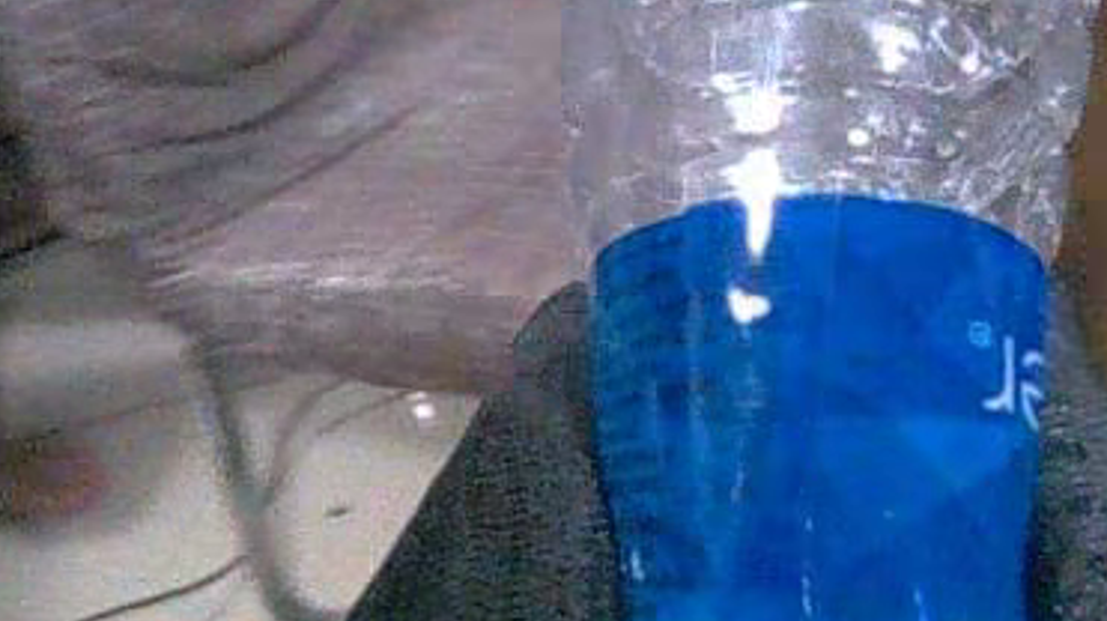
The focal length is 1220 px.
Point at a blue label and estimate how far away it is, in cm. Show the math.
Pixel: (819, 383)
Opposite edges: (598, 431), (1036, 431)
Size in pixels = 1036 - 598 = 438 px
Real size ≈ 2.5 cm
Distance from the camera = focal length × real size / size in pixels = 1220 × 2.5 / 438 = 7.0 cm
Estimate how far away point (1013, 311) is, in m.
0.07
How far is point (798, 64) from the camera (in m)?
0.07
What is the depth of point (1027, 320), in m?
0.07
